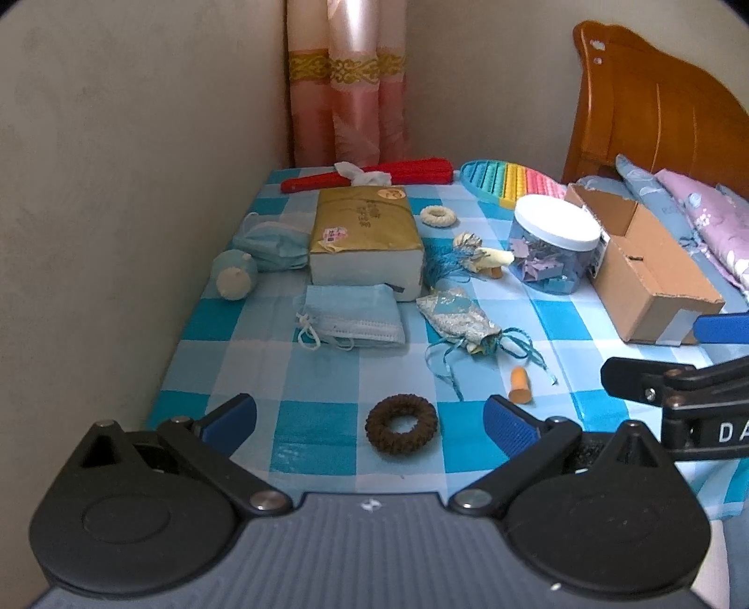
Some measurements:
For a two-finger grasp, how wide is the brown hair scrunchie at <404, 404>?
4.7 cm
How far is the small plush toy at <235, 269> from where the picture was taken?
29.5 cm
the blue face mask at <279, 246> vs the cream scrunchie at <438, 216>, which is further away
The cream scrunchie
